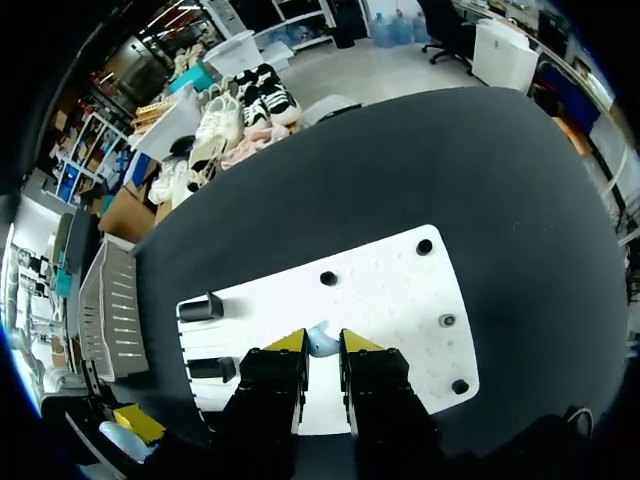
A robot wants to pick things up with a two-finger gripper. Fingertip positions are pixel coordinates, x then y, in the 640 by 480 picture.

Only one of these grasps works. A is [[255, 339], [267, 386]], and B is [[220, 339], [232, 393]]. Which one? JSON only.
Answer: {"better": "B", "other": "misses"}

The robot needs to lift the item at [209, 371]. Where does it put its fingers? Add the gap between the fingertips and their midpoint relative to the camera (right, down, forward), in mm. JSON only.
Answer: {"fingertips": [[213, 346], [221, 386]], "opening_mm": 44, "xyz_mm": [-109, 118, 172]}

